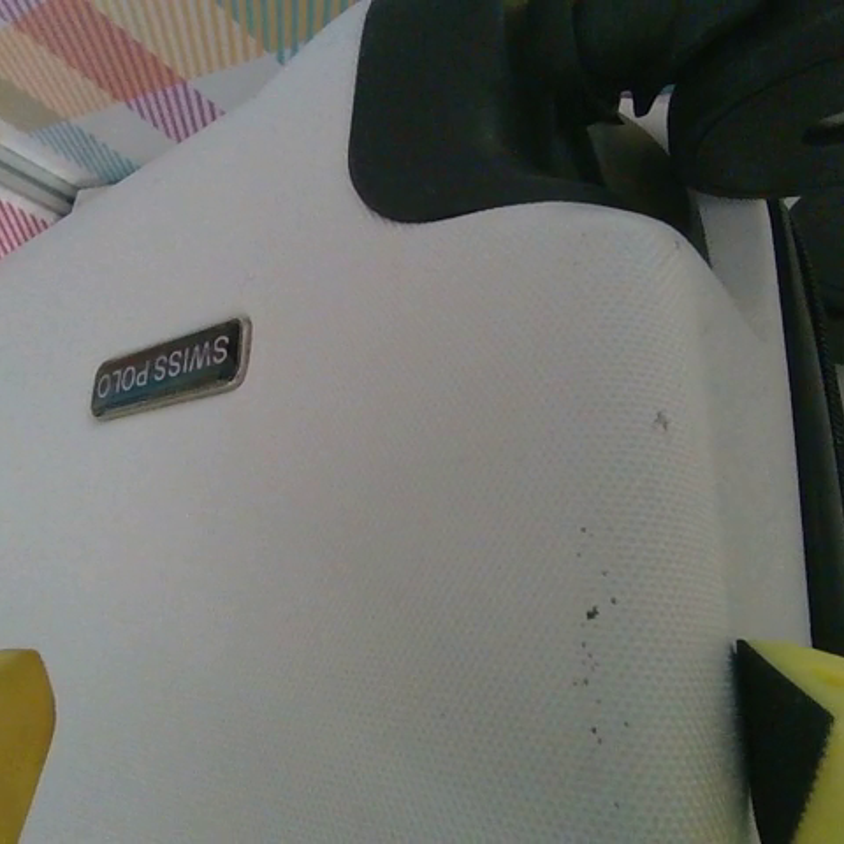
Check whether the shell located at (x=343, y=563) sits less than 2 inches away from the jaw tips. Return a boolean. True
